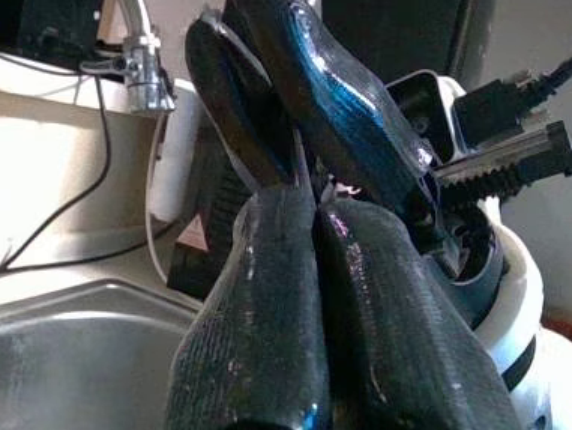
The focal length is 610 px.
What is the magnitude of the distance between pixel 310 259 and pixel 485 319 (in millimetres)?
122

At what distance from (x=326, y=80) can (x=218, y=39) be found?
0.083 ft

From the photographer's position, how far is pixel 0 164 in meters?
0.621

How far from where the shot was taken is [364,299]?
6.9 centimetres

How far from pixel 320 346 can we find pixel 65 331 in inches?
23.19

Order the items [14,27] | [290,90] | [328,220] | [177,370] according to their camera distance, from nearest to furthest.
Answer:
1. [177,370]
2. [328,220]
3. [290,90]
4. [14,27]

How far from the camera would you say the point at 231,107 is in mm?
134

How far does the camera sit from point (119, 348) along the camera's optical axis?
63.6 centimetres

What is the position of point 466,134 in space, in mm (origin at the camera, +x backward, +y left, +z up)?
(-207, -61, 27)

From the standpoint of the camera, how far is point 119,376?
0.638m

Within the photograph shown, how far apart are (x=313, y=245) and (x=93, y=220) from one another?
0.755 metres

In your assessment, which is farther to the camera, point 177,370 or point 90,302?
point 90,302

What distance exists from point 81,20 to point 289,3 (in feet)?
2.158

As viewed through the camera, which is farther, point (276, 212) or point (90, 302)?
point (90, 302)

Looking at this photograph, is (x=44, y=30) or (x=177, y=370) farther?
(x=44, y=30)

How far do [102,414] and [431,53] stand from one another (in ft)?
1.751

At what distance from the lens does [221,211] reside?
28.14 inches

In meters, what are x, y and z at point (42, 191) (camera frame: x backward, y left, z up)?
(-0.695, 0.287, 0.026)

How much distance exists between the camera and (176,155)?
75.0 centimetres

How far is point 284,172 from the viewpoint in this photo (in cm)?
12.8

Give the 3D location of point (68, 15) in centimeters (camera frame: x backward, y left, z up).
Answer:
(-68.5, 25.8, 23.4)

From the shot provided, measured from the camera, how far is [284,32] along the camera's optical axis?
0.417 feet

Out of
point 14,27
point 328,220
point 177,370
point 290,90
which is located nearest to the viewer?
point 177,370
